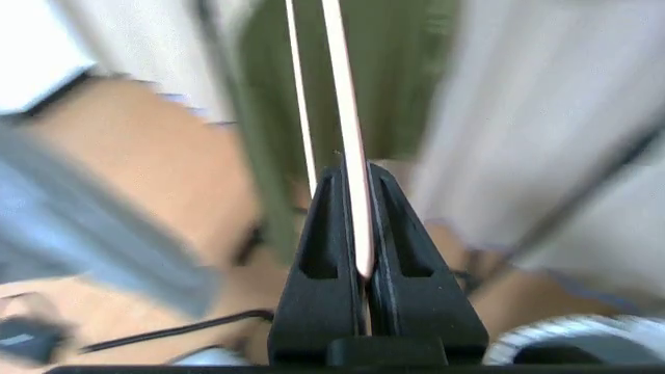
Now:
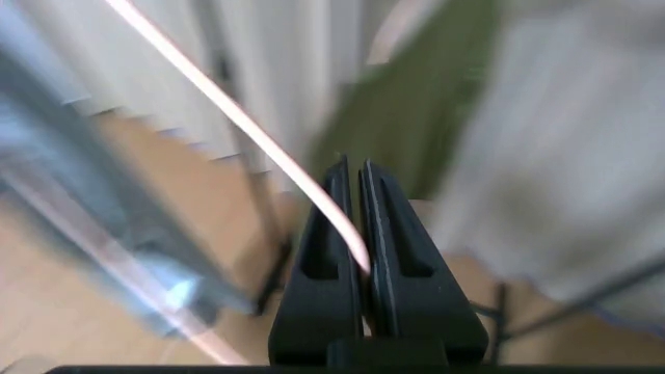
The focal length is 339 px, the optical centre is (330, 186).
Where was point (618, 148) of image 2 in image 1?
[573, 109]
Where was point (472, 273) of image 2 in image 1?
[446, 241]
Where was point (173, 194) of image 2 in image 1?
[169, 156]
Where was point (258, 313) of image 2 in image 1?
[240, 264]
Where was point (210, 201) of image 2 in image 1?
[203, 163]
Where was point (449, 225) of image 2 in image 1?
[427, 195]
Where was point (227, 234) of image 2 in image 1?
[216, 194]
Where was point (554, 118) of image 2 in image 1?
[513, 79]
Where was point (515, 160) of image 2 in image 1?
[482, 124]
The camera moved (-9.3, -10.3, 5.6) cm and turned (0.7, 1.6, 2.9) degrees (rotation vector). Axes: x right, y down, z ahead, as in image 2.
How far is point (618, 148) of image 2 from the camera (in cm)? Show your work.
In image 1: (573, 109)
Lens distortion: small
Without the rotation = (573, 109) rotated by (-0.7, -1.6, -2.9) degrees = (554, 103)
Disparity in x = 554 − 618 = -64 px
Pixels from centre = 554 − 330 = 224 px
Depth = (focal length × move right − pixels from centre × move ahead) / disparity = (339 × (-9.3) − 224 × 5.6) / (-64) = (-3152.7 − 1254.4) / (-64) = -4407.1 / (-64) = 68.9 cm
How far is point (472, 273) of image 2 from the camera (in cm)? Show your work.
In image 1: (446, 241)
Lens distortion: small
Without the rotation = (446, 241) rotated by (-0.7, -1.6, -2.9) degrees = (438, 239)
Disparity in x = 438 − 472 = -34 px
Pixels from centre = 438 − 330 = 108 px
Depth = (focal length × move right − pixels from centre × move ahead) / disparity = (339 × (-9.3) − 108 × 5.6) / (-34) = (-3152.7 − 604.8) / (-34) = -3757.5 / (-34) = 110.5 cm
